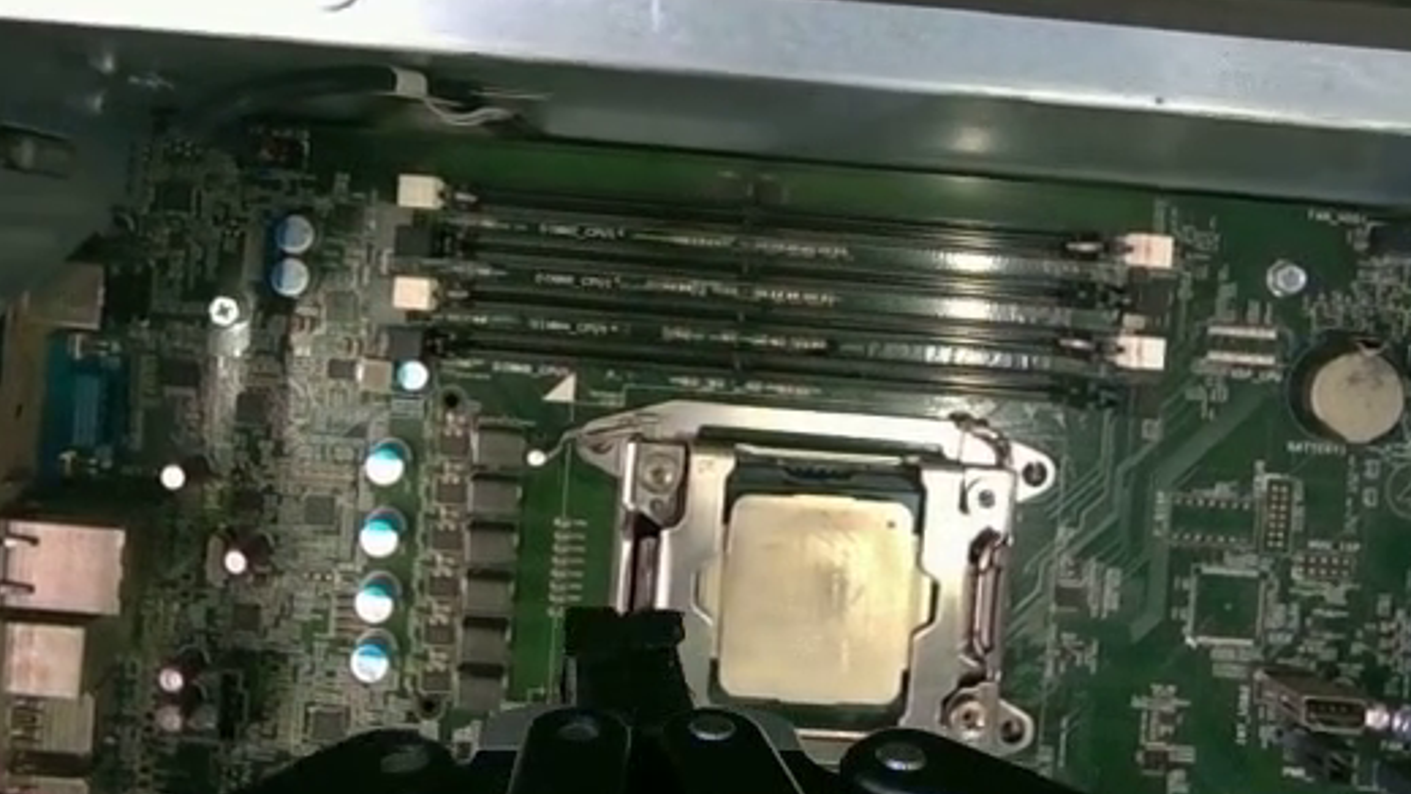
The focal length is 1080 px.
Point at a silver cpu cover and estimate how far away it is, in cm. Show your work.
Location: (830, 550)
Edges: (619, 572), (1004, 593)
Size in pixels = sqrt((1004 - 619)**2 + (593 - 572)**2) = 386 px
True size ~ 8.1 cm
Depth = focal length * true size / size in pixels = 1080 * 8.1 / 386 = 22.7 cm
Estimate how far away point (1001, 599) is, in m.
0.226
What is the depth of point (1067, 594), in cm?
23.2
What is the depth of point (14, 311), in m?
0.204
